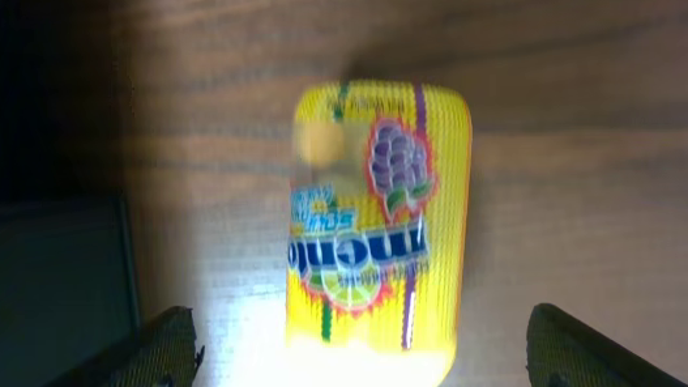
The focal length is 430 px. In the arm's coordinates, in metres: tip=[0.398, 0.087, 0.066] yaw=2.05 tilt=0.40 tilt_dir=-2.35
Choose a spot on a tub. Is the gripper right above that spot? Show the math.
Tub: at (372, 375)
Going straight down, the gripper lands at: (364, 309)
Gap right in the image ≈ 0.002 m
Gap up in the image ≈ -0.019 m
Image right, in the arm's axes = (cos(yaw), sin(yaw)) = (cos(2.05), sin(2.05)) = (-0.461, 0.887)
Image up, in the arm's axes = (-sin(yaw), cos(yaw)) = (-0.887, -0.461)
Move = gap right × image right + gap up × image up = 0.002 × (-0.461, 0.887) + (-0.019) × (-0.887, -0.461) = (0.016, 0.011) m
Target = tip + move = (0.398, 0.087) + (0.016, 0.011) = (0.414, 0.098) m
Length of the move = √(0.016² + 0.011²) = 0.019 m
Lined up (within 0.02 m)? 0.019 < 0.02, so yes
